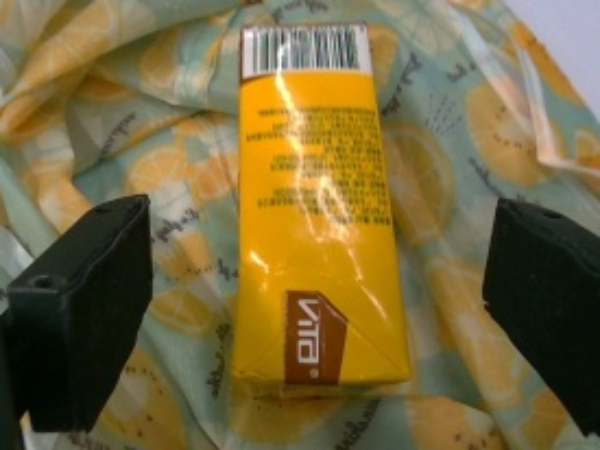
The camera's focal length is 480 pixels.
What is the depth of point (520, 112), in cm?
18.5
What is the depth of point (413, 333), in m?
0.165
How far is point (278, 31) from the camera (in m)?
0.144
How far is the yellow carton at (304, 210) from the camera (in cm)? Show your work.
Physical size ~ 3.8 cm
Opposite edges: (241, 210), (389, 210)
Size in pixels = 389 - 241 = 148 px
Depth = focal length * physical size / size in pixels = 480 * 3.8 / 148 = 12.3 cm
